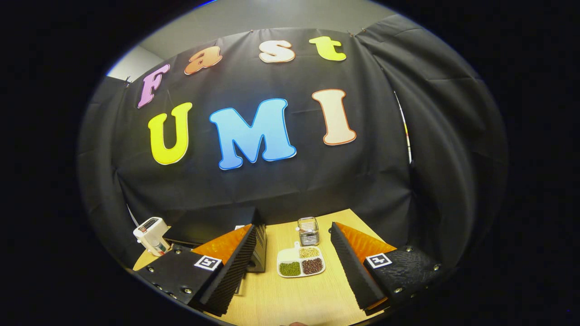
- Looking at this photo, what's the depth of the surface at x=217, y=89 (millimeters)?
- Looks like 507 mm.
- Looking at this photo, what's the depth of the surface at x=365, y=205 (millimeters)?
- Looks like 662 mm.
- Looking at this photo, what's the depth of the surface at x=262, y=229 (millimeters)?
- Looks like 530 mm.
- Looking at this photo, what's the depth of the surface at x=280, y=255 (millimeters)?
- Looks like 421 mm.
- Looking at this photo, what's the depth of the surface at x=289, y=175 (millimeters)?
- Looks like 613 mm.
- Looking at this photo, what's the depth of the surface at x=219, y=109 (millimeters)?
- Looks like 527 mm.
